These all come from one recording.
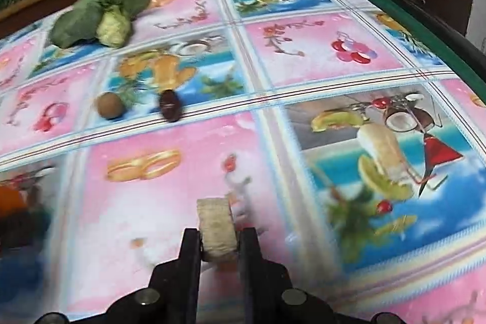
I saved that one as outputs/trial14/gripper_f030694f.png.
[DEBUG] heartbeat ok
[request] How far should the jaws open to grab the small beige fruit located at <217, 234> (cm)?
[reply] 1.4 centimetres
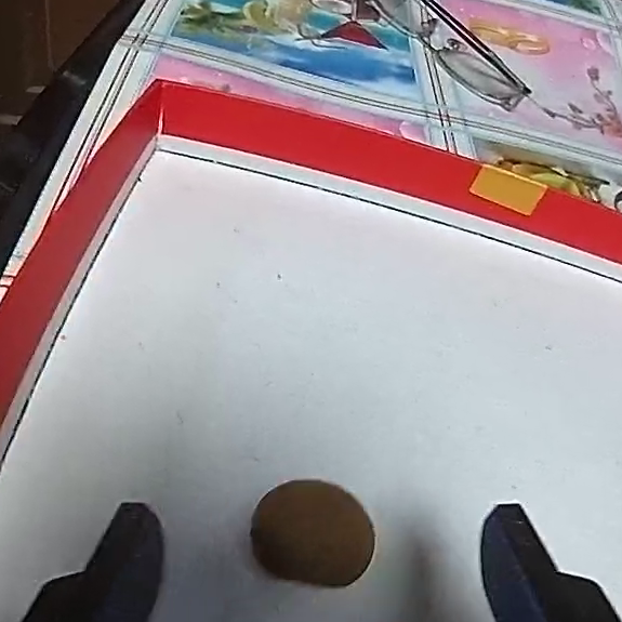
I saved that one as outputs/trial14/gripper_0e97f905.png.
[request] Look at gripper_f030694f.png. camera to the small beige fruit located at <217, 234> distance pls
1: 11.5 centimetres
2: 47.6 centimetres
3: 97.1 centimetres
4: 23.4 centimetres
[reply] 1: 11.5 centimetres
